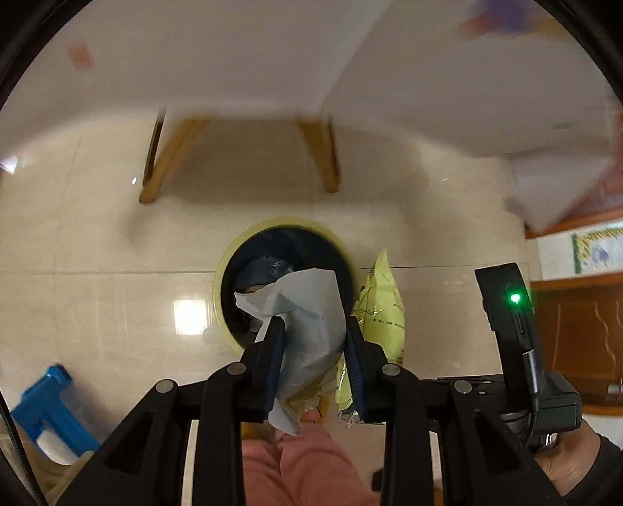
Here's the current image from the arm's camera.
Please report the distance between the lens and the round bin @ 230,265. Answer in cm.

34.3 cm.

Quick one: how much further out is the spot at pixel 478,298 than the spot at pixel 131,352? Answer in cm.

38.1 cm.

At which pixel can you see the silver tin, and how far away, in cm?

Not in this picture.

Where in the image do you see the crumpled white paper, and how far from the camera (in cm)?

308,316, 9.5 cm

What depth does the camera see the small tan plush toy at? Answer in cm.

Small tan plush toy not found.

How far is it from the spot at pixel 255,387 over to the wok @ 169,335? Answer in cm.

Not in frame.

